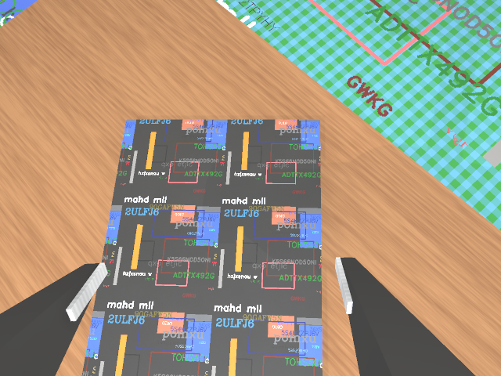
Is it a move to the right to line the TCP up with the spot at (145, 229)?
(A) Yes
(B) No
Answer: B
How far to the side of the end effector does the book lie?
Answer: Left by 2.0 cm.
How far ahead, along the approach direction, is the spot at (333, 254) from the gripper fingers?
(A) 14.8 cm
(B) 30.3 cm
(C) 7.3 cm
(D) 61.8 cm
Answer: C
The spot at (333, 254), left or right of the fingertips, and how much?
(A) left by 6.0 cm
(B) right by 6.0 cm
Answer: B
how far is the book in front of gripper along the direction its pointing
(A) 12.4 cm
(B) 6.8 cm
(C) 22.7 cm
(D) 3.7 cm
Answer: B
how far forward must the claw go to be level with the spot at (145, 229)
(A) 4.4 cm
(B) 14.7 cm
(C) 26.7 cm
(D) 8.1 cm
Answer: D
